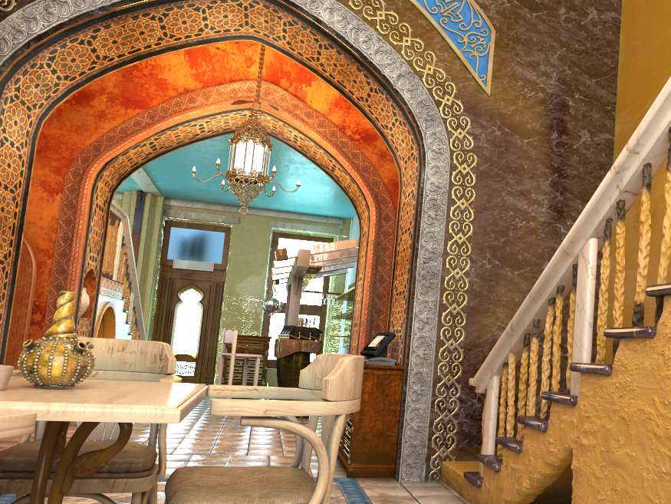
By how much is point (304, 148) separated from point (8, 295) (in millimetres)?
4719

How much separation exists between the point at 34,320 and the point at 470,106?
595 cm

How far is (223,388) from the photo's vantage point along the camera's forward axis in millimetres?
2928

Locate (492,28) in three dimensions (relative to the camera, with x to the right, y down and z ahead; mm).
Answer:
(1540, -2258, 6550)

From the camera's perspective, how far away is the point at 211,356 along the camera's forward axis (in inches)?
661

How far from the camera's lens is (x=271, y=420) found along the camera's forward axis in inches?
90.8

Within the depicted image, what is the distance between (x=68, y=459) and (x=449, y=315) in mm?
4237

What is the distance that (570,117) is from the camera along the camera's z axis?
656 centimetres

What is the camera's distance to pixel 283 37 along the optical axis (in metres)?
7.07

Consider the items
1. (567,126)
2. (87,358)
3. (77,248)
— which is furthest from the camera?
(77,248)

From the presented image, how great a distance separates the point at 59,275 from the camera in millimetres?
8972

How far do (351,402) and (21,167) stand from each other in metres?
5.35

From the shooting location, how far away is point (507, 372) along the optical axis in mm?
4803

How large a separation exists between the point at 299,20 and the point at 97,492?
4.84 metres

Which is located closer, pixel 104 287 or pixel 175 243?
pixel 104 287

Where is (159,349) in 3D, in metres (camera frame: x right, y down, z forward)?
(-0.88, 0.51, 3.61)

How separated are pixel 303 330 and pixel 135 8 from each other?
568cm

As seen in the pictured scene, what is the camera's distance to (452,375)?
609cm

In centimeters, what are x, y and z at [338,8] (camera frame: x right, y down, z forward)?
(1, -225, 631)

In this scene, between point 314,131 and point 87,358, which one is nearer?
point 87,358

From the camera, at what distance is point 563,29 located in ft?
21.9

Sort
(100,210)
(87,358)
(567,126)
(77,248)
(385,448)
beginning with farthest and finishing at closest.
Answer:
(100,210)
(77,248)
(567,126)
(385,448)
(87,358)

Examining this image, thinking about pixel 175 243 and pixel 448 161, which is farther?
pixel 175 243
